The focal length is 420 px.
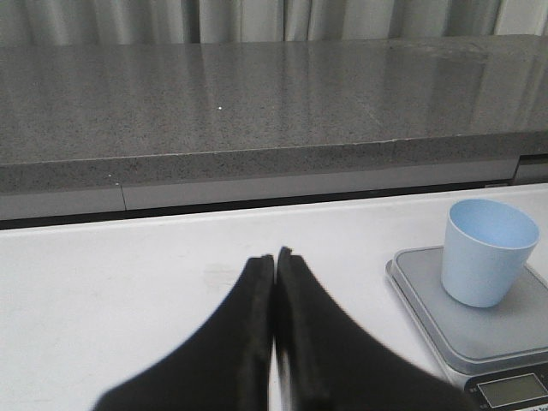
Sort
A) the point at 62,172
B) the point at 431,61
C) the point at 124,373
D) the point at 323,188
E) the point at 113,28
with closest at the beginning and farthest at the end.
the point at 124,373 < the point at 62,172 < the point at 323,188 < the point at 431,61 < the point at 113,28

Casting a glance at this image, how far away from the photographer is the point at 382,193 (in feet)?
2.101

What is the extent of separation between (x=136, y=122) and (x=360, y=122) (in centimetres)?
33.3

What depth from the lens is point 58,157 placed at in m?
0.527

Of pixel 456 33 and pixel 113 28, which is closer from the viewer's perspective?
pixel 113 28

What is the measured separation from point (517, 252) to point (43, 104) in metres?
0.692

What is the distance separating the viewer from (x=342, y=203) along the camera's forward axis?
0.618 metres

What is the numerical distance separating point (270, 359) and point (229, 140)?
0.494 metres

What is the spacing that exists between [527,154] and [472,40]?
0.601 meters

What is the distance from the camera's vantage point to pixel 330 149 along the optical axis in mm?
569

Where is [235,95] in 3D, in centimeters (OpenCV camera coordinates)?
(-6.7, -15.8, 72.8)

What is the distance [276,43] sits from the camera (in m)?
1.077

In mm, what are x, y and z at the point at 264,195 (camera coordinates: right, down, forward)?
(-15, 13, 602)

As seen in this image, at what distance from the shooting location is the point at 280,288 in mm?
108

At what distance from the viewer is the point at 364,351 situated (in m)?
0.070

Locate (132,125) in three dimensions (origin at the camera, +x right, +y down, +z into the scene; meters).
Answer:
(-0.207, -0.089, 0.614)

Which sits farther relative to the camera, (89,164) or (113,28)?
(113,28)

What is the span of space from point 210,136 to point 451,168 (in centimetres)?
36.4

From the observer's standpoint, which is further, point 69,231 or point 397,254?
point 69,231

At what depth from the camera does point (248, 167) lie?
0.565 metres

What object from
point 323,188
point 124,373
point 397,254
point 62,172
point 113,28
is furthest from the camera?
point 113,28

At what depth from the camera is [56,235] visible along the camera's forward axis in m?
0.548

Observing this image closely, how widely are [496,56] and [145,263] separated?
0.896 metres
